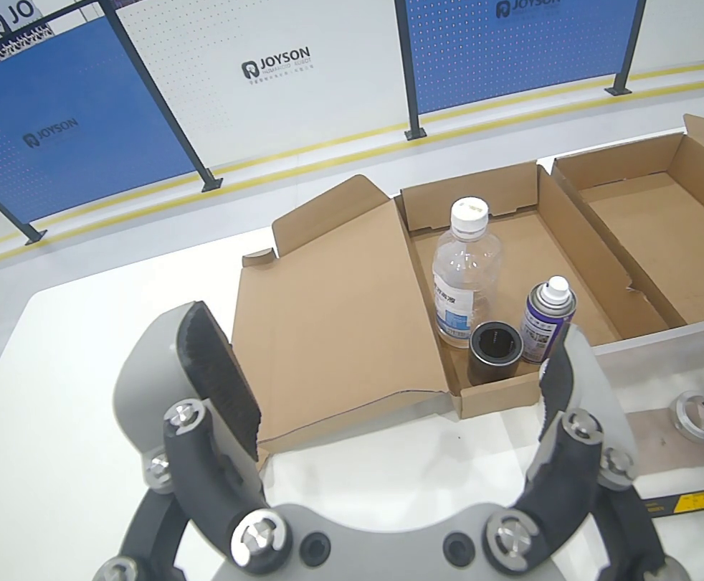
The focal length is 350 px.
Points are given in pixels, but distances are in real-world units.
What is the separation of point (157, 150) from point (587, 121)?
277.9 centimetres

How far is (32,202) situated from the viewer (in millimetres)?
2591

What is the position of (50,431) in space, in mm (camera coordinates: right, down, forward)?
(-411, 190, 471)

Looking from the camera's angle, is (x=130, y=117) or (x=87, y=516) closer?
(x=87, y=516)

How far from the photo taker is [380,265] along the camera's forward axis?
437mm

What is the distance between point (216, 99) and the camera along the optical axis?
2.183 metres

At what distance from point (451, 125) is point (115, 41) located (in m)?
2.010

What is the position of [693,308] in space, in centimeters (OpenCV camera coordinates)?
(40.1, 1.9, 35.1)

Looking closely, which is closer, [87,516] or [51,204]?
[87,516]

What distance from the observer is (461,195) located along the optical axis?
0.498m

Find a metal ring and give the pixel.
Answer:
[701, 415]

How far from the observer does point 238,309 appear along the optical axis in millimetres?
519

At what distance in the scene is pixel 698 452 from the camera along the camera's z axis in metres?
0.266

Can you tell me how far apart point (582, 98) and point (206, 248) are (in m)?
2.679

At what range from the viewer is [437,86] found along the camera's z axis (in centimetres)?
219.7

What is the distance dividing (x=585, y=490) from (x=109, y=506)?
496 mm

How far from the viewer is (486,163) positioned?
6.469ft

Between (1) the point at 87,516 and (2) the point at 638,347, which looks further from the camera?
(1) the point at 87,516
